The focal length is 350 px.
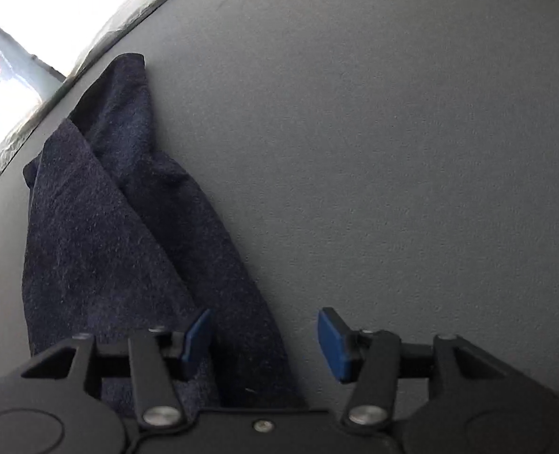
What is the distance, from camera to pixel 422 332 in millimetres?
176

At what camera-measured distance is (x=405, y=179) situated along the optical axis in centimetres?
21.4

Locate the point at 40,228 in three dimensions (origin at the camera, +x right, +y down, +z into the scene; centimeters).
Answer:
(-25.3, 0.1, 31.0)

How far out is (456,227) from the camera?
18.8 centimetres

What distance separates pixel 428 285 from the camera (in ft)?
0.605

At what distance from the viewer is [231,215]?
0.265 m

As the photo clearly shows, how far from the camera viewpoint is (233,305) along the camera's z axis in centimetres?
21.5

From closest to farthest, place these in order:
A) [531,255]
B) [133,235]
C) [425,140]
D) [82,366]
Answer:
1. [82,366]
2. [531,255]
3. [425,140]
4. [133,235]

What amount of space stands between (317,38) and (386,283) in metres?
0.242

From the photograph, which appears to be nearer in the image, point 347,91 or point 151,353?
point 151,353

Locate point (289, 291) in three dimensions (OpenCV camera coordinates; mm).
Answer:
(6, 41, 221)

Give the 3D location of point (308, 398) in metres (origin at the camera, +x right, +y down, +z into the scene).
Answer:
(0.017, 0.099, 0.186)

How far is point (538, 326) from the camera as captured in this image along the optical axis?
0.146 m

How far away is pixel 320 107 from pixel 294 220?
0.318ft

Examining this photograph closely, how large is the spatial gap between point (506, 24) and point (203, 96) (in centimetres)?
30.6

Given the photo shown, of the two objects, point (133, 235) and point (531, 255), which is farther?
point (133, 235)

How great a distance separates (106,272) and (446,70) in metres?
0.308

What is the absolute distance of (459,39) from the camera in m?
0.233

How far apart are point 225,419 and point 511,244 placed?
0.184 metres

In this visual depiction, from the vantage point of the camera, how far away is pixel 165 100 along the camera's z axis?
0.375 metres

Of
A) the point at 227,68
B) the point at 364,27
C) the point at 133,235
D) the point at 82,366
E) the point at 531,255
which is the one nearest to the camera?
the point at 82,366

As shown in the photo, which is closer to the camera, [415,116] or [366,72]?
[415,116]

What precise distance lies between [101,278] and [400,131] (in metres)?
0.251
